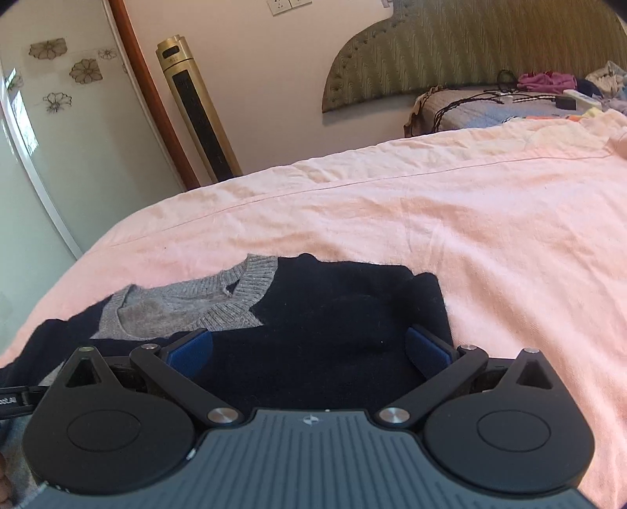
What distance separates the pink bedspread at [431, 219] from the camera, in cm?
=> 22.0
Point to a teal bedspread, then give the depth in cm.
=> teal bedspread not visible
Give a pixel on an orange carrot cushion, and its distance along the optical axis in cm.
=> no orange carrot cushion in view
Based on this photo, what's the distance between pixel [243, 369] and pixel [457, 311], in cm?
=> 11.7
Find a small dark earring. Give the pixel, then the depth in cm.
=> can't see any small dark earring
